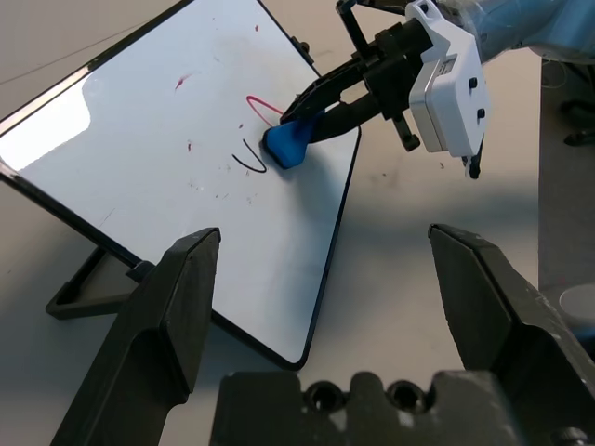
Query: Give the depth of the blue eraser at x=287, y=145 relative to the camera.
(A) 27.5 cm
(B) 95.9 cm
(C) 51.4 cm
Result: (A)
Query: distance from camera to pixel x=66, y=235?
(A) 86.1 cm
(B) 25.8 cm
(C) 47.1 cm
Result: (B)
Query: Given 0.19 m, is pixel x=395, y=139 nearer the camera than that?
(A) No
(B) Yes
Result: (A)
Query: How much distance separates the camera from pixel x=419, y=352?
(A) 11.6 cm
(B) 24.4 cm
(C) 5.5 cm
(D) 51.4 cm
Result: (B)
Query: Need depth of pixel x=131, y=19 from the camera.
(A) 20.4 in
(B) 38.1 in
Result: (A)
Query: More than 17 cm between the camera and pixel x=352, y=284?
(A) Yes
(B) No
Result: (A)
